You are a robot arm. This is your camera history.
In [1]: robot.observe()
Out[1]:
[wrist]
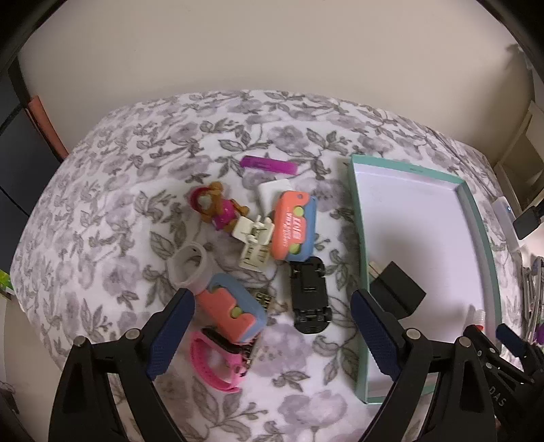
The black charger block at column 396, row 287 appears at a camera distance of 16.0 centimeters.
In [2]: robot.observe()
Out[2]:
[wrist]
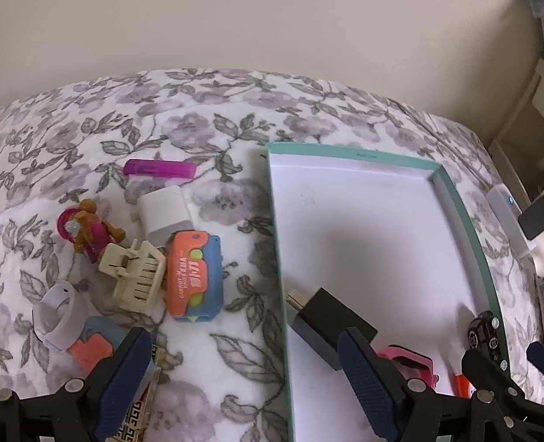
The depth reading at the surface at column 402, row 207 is 27.7 centimeters.
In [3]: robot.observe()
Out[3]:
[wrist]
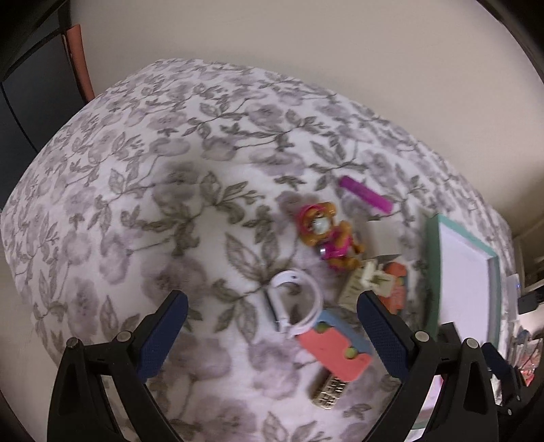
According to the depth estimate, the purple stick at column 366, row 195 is 25.0 centimeters from the camera.
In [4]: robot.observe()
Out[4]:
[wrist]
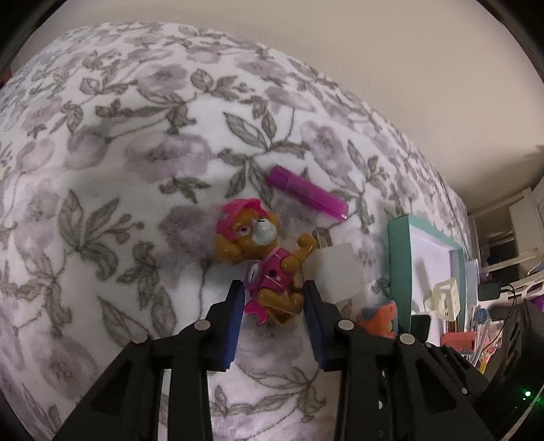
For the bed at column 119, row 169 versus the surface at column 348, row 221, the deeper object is the surface at column 348, row 221.
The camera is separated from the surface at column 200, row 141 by 15.8 centimeters.
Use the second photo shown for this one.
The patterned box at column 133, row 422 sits 12.3 centimeters from the camera.
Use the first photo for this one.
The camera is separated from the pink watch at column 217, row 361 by 17.4 centimeters.
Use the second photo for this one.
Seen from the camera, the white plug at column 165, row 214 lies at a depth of 20.9 centimeters.
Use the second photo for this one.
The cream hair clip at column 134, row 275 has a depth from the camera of 15.7 centimeters.
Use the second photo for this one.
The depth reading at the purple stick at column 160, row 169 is 25.8 centimeters.
